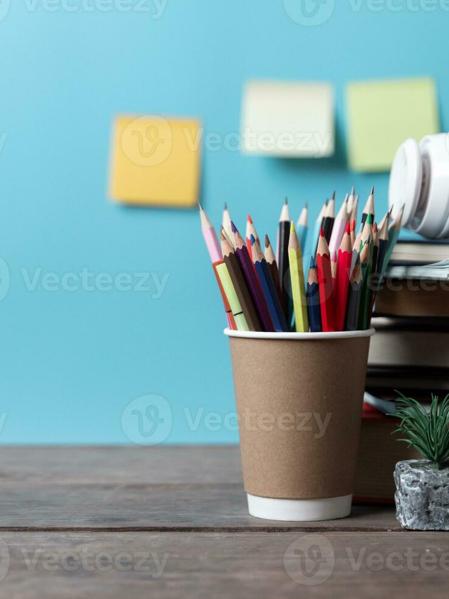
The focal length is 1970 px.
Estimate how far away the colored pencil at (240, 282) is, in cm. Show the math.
Opposite edges: (221, 232), (256, 331)
Real span across the view ≈ 6.0 cm
Span in pixels = √((256 − 221)² + (331 − 232)²) = 105 px
Depth = focal length × real span / span in pixels = 1970 × 6.0 / 105 = 112.6 cm
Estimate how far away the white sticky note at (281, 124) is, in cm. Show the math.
Opposite edges: (241, 120), (334, 120)
Real span across the view ≈ 6.7 cm
Span in pixels = 334 − 241 = 93 px
Depth = focal length × real span / span in pixels = 1970 × 6.7 / 93 = 141.9 cm
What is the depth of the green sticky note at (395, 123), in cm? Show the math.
Opposite edges: (387, 79), (387, 171)
Real span across the view ≈ 6.6 cm
Span in pixels = 171 − 79 = 92 px
Depth = focal length × real span / span in pixels = 1970 × 6.6 / 92 = 141.3 cm
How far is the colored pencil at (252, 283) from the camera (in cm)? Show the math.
Opposite edges: (232, 222), (269, 331)
Real span across the view ≈ 6.6 cm
Span in pixels = √((269 − 232)² + (331 − 222)²) = 115 px
Depth = focal length × real span / span in pixels = 1970 × 6.6 / 115 = 113.1 cm
